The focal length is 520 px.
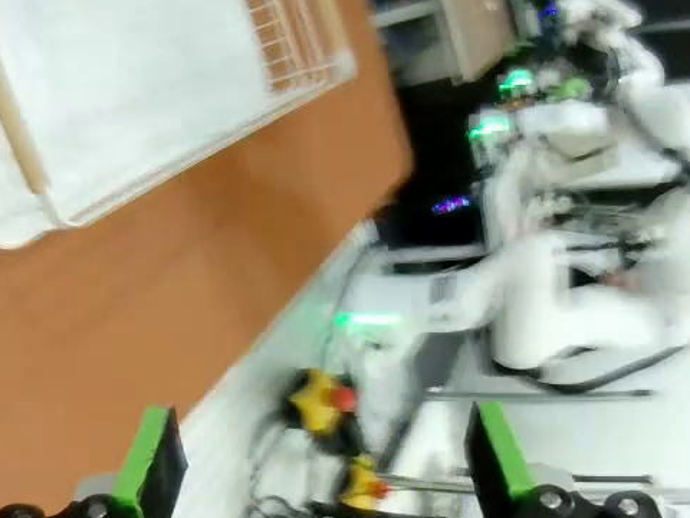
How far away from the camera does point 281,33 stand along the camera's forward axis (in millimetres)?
707

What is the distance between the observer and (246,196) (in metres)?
0.626

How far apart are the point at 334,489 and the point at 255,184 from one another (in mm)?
604

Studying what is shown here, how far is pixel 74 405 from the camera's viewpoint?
0.394 metres

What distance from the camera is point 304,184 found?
737mm

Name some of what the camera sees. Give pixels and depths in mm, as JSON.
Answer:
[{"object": "rack", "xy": [120, 62], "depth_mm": 460}, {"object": "table", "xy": [33, 351], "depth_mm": 366}]

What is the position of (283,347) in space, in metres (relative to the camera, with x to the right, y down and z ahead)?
(-0.097, 0.141, 0.817)

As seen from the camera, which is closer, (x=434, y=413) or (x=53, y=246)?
(x=53, y=246)

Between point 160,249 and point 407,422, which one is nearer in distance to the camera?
point 160,249

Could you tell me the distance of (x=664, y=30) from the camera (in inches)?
105.99

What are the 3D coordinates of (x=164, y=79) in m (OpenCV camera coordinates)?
(-0.190, -0.192, 0.510)

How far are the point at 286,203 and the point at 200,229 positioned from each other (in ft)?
0.562

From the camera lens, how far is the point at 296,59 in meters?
0.738

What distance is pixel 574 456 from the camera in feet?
7.859

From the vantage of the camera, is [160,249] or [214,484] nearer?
[160,249]

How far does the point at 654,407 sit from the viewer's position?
2.403 m

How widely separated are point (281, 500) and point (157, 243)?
19.51 inches

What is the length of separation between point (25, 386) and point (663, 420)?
2.881 metres
